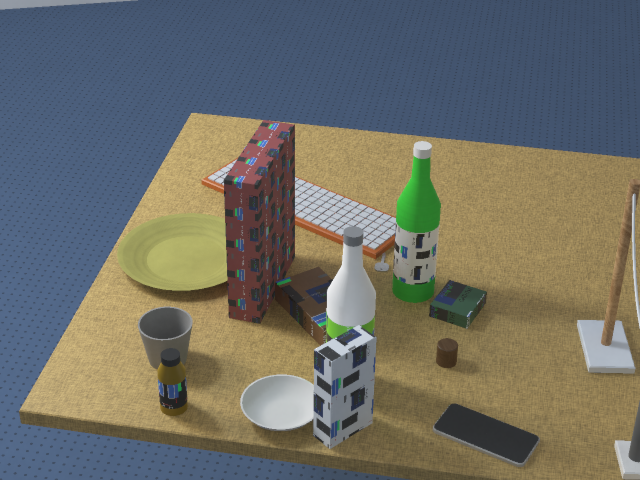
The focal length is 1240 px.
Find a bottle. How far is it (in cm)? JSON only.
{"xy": [172, 383], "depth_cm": 192.7}
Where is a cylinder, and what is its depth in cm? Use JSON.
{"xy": [447, 353], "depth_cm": 204.9}
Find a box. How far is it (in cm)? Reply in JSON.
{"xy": [260, 220], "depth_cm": 205.3}
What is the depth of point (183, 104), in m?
4.46
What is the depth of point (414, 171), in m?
2.10
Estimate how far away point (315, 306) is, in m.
2.14
